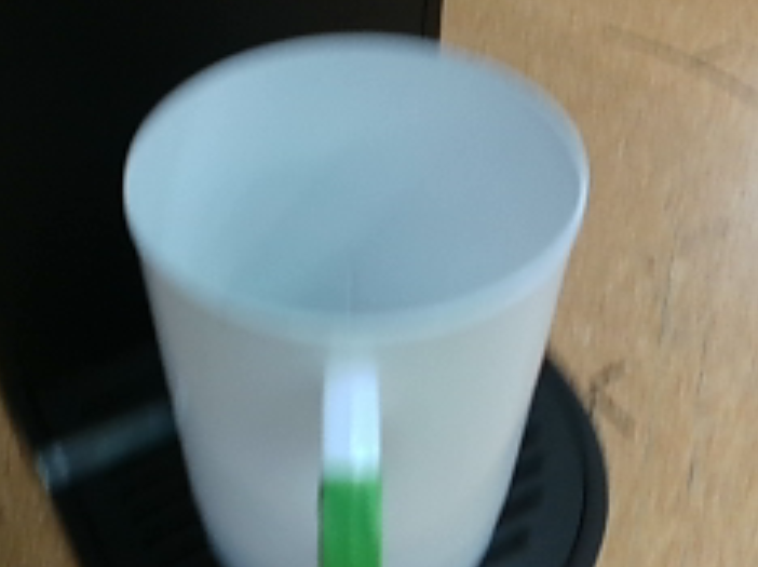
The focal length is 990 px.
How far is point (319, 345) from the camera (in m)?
0.134
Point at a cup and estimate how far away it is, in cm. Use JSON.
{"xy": [354, 205], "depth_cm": 20.1}
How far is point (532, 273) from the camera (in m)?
0.138
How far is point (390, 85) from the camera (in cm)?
18.4
